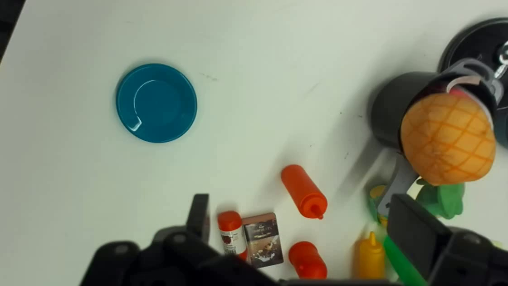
- Scanning the image from left to right, is the rounded yellow-orange plush-looking pineapple at (448, 140) passed before the small all-red plastic squeeze bottle at (309, 199)?
= no
- The arm nudges the rounded yellow-orange plush-looking pineapple at (448, 140) directly toward the small all-red plastic squeeze bottle at (309, 199). In which image direction does the rounded yellow-orange plush-looking pineapple at (448, 140) move, left or right?
= left
- For the slowest grab of the round glossy blue plate at (156, 93), should the gripper parked at the left or right edge of the picture be used?
= right
